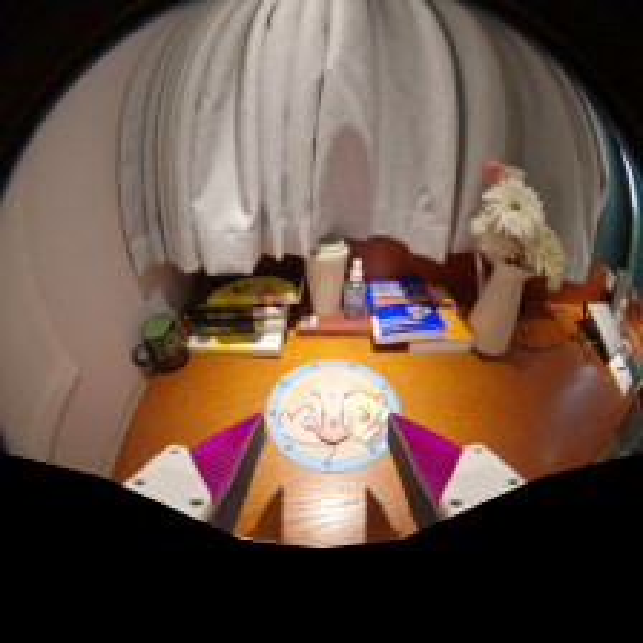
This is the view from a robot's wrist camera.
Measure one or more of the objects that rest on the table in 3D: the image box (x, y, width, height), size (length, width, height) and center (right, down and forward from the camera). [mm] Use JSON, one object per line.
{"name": "round cartoon placemat", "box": [267, 359, 132, 112], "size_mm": [209, 205, 42], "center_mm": [15, 130, 386]}

